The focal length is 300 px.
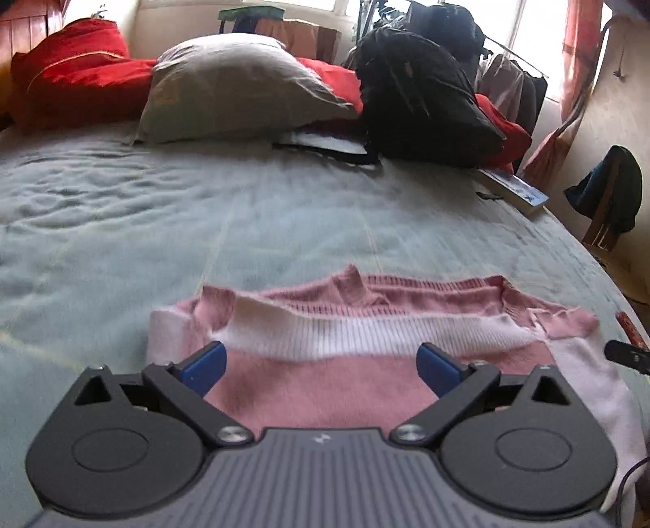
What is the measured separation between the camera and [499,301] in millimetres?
291

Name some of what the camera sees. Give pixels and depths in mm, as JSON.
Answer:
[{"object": "bed", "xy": [203, 227], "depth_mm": 297}]

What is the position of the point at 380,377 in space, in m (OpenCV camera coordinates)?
(0.036, 0.065, 0.178)

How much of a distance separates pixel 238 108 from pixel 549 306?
0.62m

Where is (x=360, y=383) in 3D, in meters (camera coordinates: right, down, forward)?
(0.023, 0.066, 0.172)

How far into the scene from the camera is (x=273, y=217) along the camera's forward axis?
1.107 ft

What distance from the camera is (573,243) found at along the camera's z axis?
0.60 m

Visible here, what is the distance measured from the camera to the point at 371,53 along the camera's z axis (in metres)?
0.58

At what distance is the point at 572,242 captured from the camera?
0.59m

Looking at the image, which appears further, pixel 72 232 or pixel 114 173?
pixel 114 173

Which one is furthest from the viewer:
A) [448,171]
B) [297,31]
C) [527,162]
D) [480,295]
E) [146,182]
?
[527,162]

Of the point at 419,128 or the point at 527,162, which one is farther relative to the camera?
the point at 527,162

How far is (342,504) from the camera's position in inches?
1.65

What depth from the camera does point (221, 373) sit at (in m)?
0.13

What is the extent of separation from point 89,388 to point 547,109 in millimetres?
2586

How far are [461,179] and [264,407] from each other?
674 millimetres

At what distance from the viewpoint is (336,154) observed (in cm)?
53.5

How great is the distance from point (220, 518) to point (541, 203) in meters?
0.95
